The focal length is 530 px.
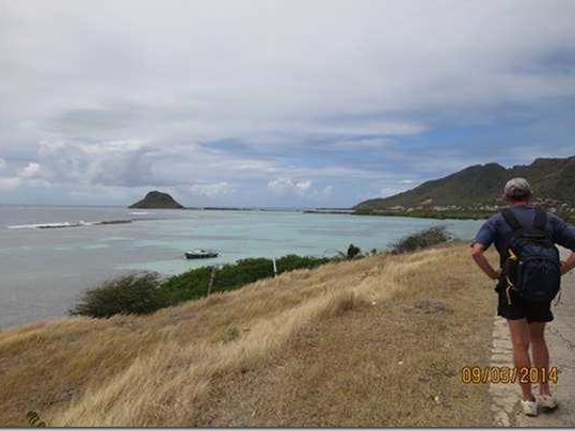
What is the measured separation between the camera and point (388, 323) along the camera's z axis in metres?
7.54

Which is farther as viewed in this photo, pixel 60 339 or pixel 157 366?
pixel 60 339

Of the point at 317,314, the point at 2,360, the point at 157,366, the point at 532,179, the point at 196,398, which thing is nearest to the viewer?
the point at 196,398

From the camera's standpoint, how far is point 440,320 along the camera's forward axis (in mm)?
7595

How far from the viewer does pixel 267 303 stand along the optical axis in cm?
1417

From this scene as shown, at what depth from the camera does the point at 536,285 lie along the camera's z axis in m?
3.64

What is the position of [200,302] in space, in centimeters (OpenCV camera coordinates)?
(-322, 320, 1953)

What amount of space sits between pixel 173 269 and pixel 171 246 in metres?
22.3

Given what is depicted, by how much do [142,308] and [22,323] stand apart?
630 cm

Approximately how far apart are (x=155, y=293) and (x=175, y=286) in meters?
8.65

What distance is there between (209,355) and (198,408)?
2001 mm

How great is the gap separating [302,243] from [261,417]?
63.9m

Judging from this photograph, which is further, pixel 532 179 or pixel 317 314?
pixel 532 179

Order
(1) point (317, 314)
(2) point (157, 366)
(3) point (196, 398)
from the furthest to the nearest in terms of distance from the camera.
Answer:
1. (1) point (317, 314)
2. (2) point (157, 366)
3. (3) point (196, 398)

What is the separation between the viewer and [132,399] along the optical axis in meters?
4.98

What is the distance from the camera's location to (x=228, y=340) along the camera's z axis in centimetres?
830

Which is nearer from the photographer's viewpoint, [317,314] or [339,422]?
[339,422]

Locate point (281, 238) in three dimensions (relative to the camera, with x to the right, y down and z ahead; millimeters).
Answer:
(-964, 3440, 79369)

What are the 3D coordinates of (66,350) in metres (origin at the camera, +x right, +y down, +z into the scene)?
(-5.21, 3.18, 12.47)

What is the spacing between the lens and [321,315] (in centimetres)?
816

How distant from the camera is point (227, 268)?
125ft

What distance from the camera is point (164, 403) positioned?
4742 millimetres

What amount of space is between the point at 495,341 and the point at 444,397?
208 centimetres
